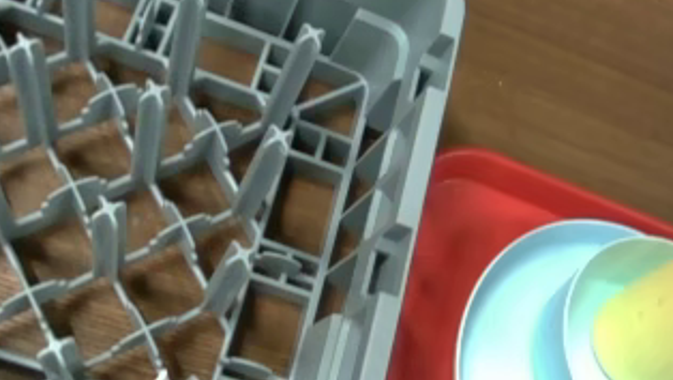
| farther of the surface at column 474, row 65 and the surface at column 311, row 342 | The surface at column 474, row 65. |
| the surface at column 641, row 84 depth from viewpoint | 48.5 cm. |
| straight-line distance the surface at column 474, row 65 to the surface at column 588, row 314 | 16.9 cm. |
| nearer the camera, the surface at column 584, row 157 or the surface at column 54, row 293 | The surface at column 54, row 293. |
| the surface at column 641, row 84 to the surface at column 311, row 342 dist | 30.5 cm. |
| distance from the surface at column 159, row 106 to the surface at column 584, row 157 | 27.2 cm. |
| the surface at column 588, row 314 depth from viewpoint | 37.1 cm. |
